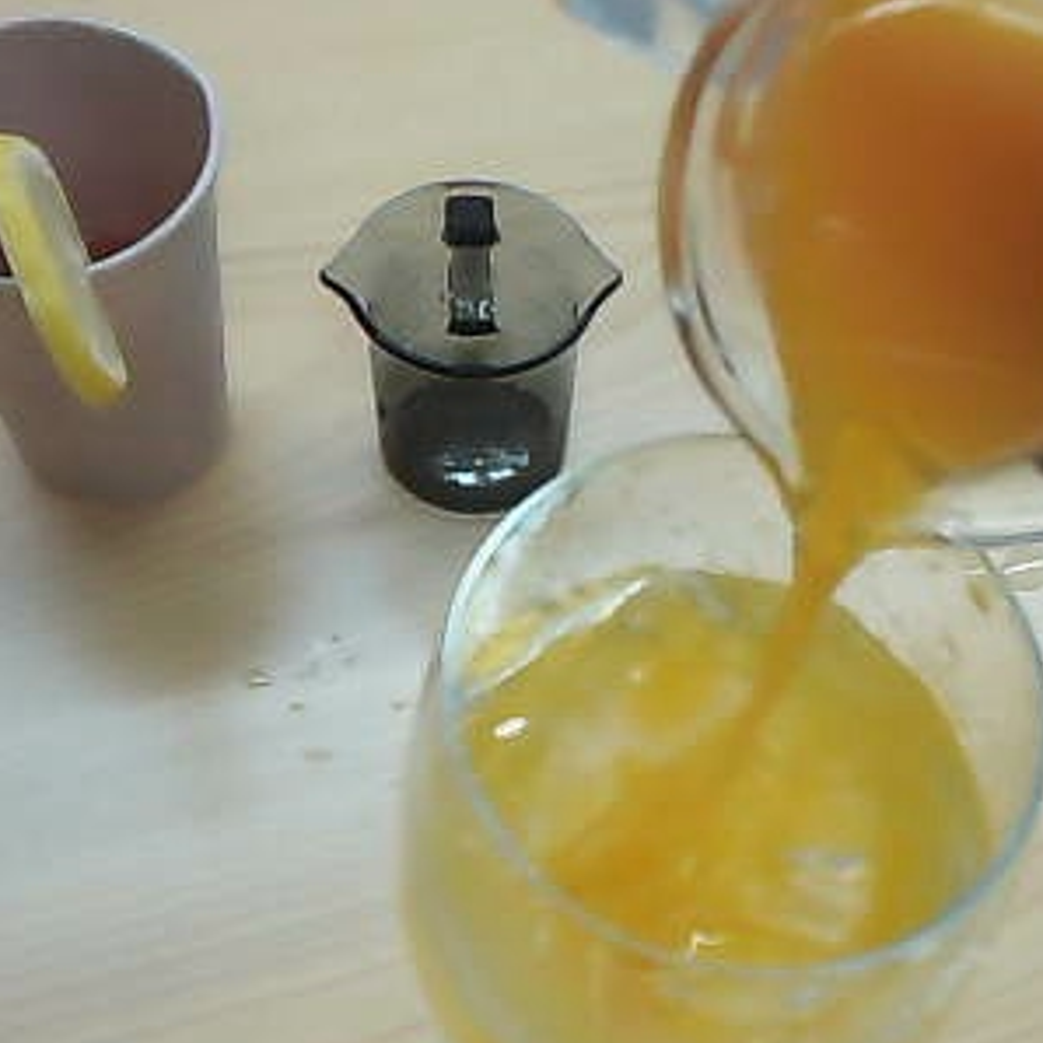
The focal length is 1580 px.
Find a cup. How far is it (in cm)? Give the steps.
Position in the image: (120, 113)
Edges: (38, 19), (44, 484)
Size in pixels = √((44 - 38)² + (484 - 19)²) = 465 px
Physical size ≈ 10.7 cm
Depth = focal length · physical size / size in pixels = 1580 · 10.7 / 465 = 36.4 cm
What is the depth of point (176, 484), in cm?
40.2
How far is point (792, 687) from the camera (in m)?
0.192
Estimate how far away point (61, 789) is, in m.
0.366
